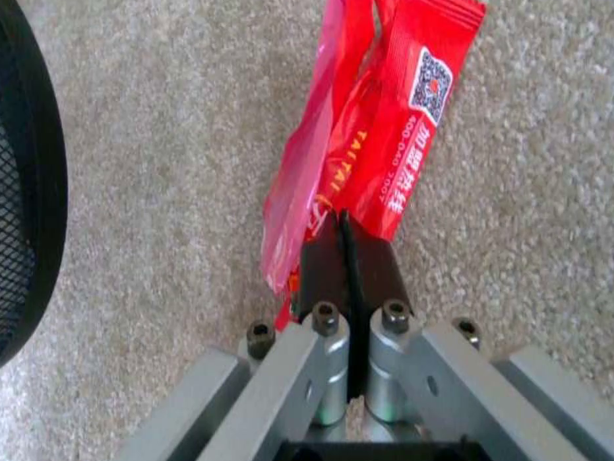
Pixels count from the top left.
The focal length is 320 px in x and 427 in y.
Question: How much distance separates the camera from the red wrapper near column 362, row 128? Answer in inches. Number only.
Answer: 5.4

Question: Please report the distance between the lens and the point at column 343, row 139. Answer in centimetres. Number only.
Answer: 14.1

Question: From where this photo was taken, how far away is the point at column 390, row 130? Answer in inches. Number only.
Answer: 5.3

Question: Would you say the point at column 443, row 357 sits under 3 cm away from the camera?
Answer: no

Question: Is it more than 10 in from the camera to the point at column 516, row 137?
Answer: no

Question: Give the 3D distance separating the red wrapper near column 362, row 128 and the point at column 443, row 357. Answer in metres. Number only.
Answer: 0.086

